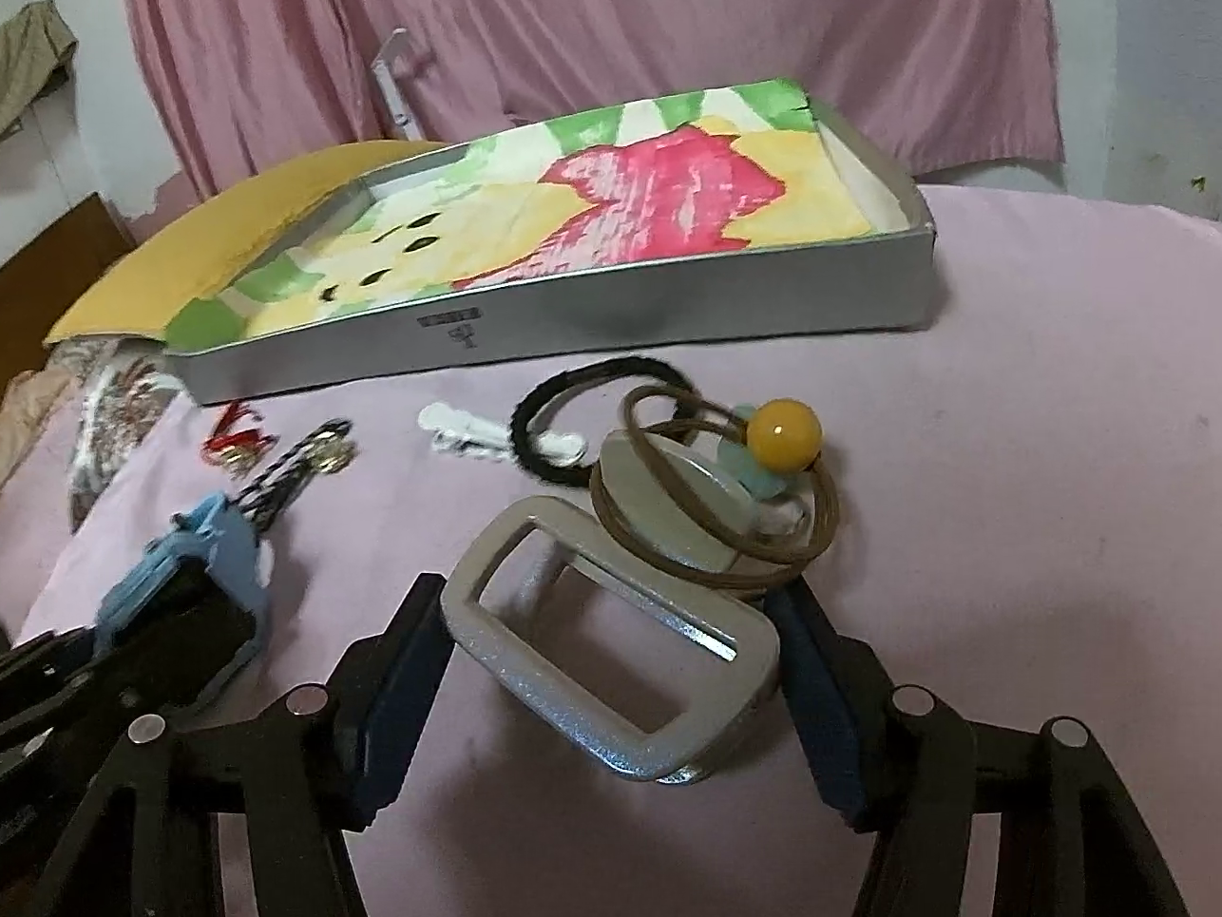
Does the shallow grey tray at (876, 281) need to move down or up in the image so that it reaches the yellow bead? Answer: Down.
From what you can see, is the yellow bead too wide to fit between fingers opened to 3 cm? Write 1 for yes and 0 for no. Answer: 0
